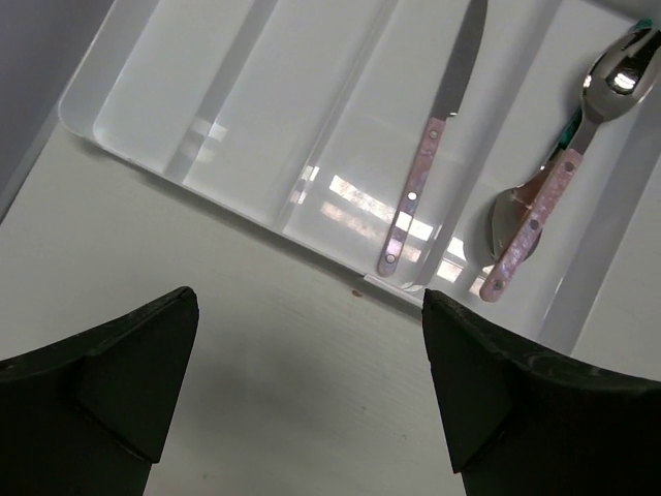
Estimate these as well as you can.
**Question:** Which sits nearest the claw tips: the spoon at x=623, y=76 or the white tray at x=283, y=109?
**Answer:** the white tray

